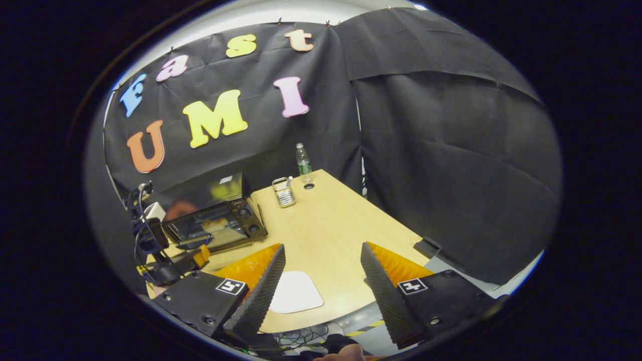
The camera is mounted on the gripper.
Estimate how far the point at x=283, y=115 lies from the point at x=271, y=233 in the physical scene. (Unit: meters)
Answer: 0.743
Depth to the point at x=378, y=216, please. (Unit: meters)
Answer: 0.506
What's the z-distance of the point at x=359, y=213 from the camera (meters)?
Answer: 0.535
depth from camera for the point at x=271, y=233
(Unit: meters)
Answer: 0.505
